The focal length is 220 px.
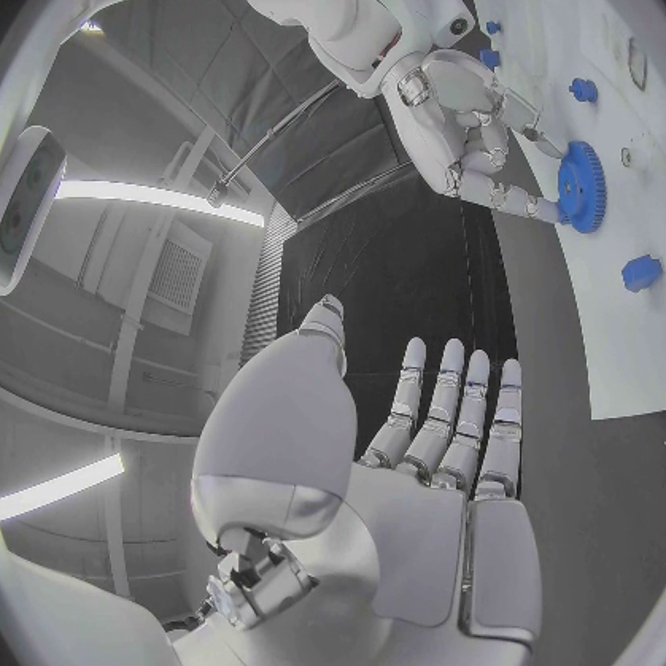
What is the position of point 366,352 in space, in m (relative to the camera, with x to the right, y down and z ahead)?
(0.143, 0.065, 0.923)

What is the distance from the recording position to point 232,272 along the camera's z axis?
2.277 metres

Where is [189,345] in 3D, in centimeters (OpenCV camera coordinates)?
(-150.5, 9.7, 200.4)

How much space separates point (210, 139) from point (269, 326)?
196.6 centimetres

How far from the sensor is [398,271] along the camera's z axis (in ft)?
2.867

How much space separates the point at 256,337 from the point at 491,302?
1588 millimetres

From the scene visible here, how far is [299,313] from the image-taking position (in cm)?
127.8

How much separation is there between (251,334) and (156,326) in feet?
3.517

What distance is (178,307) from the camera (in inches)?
75.82

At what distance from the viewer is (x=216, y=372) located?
2150 millimetres

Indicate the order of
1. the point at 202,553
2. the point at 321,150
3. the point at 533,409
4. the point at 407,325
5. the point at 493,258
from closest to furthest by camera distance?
the point at 533,409, the point at 493,258, the point at 407,325, the point at 321,150, the point at 202,553

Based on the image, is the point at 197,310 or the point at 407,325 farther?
the point at 197,310

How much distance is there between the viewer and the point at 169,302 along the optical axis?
1.850 metres

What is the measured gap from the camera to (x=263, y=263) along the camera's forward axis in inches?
72.42

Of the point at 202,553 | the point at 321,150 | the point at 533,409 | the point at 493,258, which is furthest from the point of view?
the point at 202,553

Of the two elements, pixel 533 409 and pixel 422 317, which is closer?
pixel 533 409

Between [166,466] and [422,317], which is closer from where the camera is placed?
[422,317]

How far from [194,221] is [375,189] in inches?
80.73

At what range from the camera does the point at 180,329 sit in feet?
6.371

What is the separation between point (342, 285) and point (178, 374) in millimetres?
1915

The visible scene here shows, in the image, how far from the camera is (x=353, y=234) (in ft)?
3.560

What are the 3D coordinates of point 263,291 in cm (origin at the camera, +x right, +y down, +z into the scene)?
(-58.5, -27.8, 174.6)

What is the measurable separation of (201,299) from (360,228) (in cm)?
186.6
